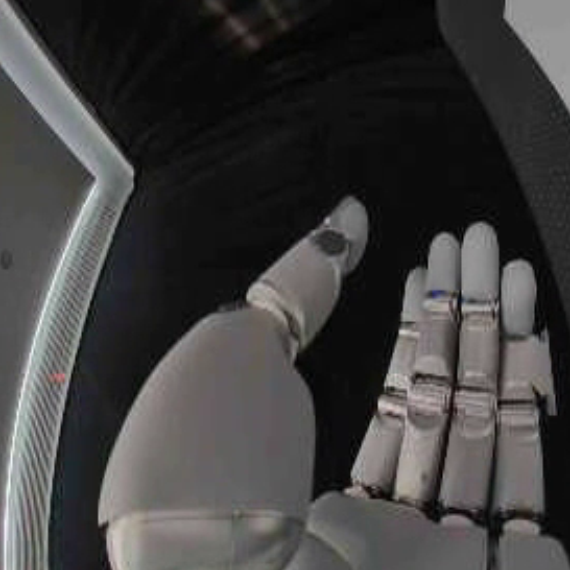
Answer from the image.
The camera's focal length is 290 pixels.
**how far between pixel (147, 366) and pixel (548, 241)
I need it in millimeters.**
roughly 957 millimeters

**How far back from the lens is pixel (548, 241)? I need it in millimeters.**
roughly 229 millimeters

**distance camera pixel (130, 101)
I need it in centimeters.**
roughly 101.1 centimeters

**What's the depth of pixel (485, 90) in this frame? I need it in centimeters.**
roughly 32.3 centimeters

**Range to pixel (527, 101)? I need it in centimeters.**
roughly 21.9 centimeters

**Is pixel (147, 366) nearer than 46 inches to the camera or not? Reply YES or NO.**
YES

